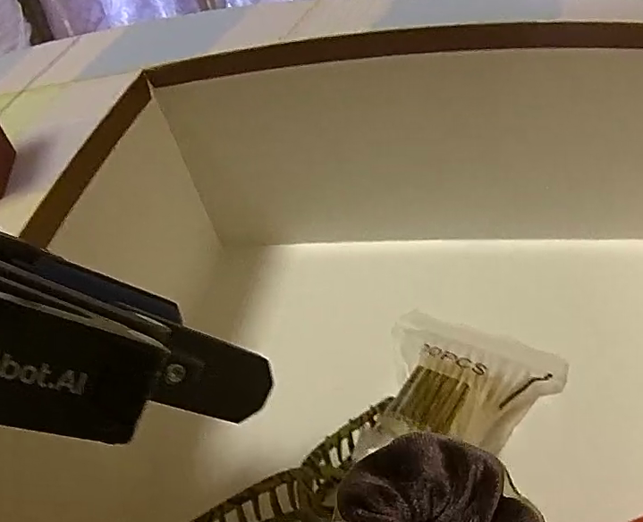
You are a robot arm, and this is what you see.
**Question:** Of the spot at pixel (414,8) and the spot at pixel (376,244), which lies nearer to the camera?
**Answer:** the spot at pixel (376,244)

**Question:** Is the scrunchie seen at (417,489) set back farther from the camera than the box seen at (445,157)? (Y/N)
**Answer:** N

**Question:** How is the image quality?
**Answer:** The image is somewhat soft and grainy, with warm, dim lighting and soft shadows.

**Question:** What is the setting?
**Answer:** It is the inside of a pale box-like container with brown edges, on a pastel patterned surface.

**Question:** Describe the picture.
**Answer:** A black gripper reaches into a pale container holding a clear packet of thin sticks, a dark velvety fabric item and a woven basket-like object.

